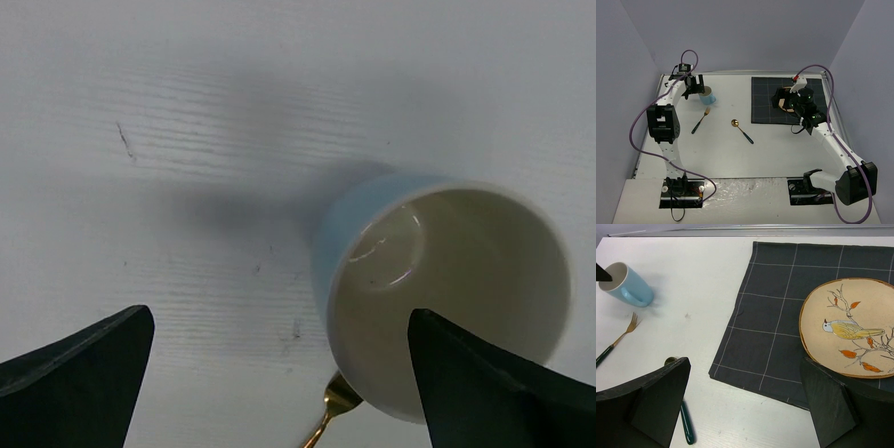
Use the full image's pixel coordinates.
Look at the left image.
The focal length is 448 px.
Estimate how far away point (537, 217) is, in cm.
13.3
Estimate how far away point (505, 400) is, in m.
0.081
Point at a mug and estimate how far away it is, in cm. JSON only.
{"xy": [450, 287], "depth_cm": 21.0}
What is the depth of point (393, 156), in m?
0.225
